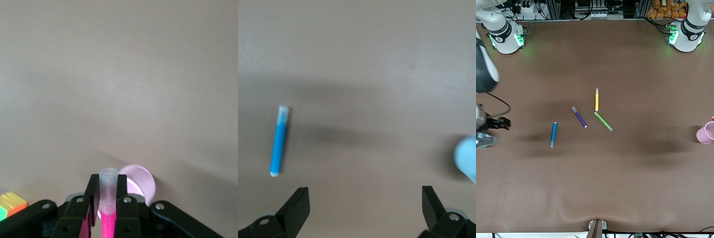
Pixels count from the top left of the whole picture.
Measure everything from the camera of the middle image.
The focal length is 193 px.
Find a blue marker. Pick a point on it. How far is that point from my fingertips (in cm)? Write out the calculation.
Where the fingertips would meet: at (365, 189), depth: about 16.4 cm
Blue marker: at (279, 141), depth: about 34.0 cm
Forward = object depth - fingertip depth = 34.0 - 16.4 = 17.6 cm
Right of the fingertips: about -16.6 cm
Down from the fingertips: about -2.1 cm
Straight-line distance = sqrt(forward^2 + right^2 + down^2) = sqrt(17.6^2 + (-16.6)^2 + (-2.1)^2) = 24.3 cm
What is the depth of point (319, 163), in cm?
35.9
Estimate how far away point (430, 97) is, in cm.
33.7
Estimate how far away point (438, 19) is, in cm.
31.3
